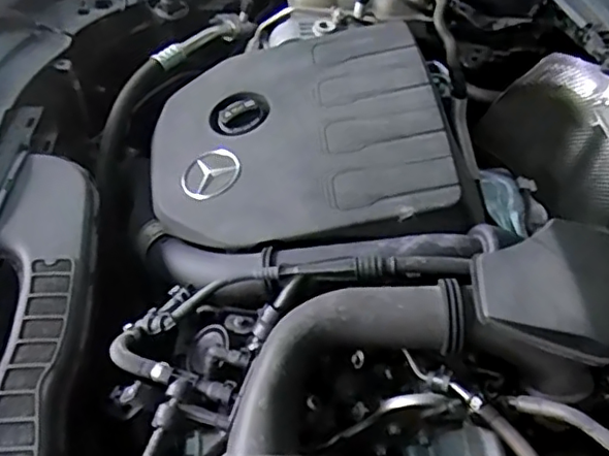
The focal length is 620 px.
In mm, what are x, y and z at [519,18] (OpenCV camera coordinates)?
(306, -299, 881)

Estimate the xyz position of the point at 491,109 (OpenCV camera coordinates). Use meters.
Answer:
(0.264, -0.167, 0.874)

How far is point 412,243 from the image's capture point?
571 mm

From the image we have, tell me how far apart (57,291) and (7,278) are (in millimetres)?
55

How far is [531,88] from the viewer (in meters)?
0.847

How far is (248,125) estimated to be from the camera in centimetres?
71.0

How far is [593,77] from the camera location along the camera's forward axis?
810 millimetres

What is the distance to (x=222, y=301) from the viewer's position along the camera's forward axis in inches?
22.93

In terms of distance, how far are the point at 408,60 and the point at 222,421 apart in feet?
1.507

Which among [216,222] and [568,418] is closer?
[568,418]

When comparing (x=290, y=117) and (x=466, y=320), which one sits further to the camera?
(x=290, y=117)

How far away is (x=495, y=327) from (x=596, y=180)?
0.469 m

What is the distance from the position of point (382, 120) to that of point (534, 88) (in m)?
0.297

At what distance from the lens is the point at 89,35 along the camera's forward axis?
2.696 feet

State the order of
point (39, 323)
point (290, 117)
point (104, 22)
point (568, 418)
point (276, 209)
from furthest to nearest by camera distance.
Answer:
1. point (104, 22)
2. point (290, 117)
3. point (276, 209)
4. point (39, 323)
5. point (568, 418)

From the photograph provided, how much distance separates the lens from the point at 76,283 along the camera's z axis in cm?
57.8

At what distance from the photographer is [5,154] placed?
677 mm

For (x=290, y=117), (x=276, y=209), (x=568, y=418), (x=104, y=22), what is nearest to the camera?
(x=568, y=418)

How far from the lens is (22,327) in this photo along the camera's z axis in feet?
1.797

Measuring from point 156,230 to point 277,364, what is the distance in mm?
266

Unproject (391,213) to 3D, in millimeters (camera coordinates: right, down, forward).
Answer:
(84, -14, 594)

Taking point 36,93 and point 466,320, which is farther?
point 36,93

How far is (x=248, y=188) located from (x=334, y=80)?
0.178m
